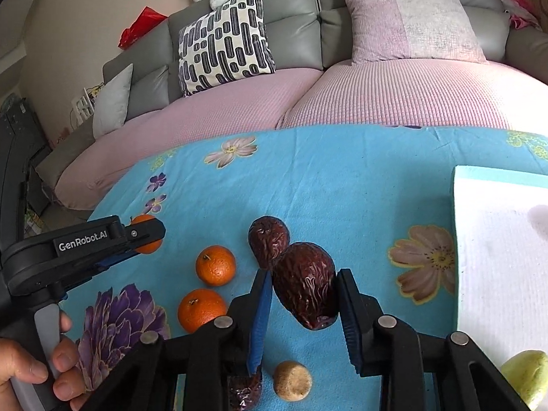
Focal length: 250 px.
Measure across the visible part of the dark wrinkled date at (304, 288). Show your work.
True size ≈ 4.3 cm
Opposite edges: (300, 242), (309, 329)
Size in the image = √((309 - 300)² + (329 - 242)²) = 87 px
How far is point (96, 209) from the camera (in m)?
0.35
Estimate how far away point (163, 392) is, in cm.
5.0
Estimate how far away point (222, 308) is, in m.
0.16
